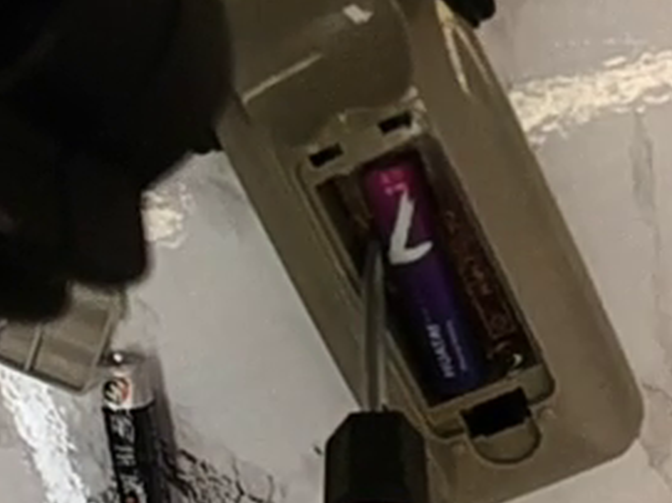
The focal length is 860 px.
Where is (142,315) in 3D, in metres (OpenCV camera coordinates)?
(-0.038, 0.013, 0.166)

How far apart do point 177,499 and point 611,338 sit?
92mm

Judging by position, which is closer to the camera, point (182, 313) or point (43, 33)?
point (43, 33)

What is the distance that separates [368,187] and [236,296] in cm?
4.0

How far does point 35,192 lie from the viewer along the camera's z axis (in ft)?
0.104

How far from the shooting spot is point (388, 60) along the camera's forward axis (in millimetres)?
134

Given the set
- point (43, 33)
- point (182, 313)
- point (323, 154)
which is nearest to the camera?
point (43, 33)

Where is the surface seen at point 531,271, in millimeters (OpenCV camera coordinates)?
(33, 4, 143)

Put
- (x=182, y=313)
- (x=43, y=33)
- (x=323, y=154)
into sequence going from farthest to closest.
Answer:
(x=182, y=313), (x=323, y=154), (x=43, y=33)

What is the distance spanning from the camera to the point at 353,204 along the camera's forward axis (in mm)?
145

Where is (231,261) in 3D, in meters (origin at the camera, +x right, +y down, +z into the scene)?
(-0.020, 0.002, 0.167)

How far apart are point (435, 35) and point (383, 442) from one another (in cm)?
6.6

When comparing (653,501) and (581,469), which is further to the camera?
(653,501)

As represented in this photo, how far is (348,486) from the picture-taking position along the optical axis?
102 mm

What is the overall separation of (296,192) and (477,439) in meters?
0.056

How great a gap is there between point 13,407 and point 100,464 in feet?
0.069

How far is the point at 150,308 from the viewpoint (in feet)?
0.545

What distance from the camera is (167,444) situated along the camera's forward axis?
0.169m

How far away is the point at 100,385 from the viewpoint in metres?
0.166

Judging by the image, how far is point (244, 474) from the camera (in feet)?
0.563

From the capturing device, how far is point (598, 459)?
15.3 centimetres

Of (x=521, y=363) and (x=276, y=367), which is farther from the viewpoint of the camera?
(x=276, y=367)

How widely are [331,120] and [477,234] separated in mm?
31
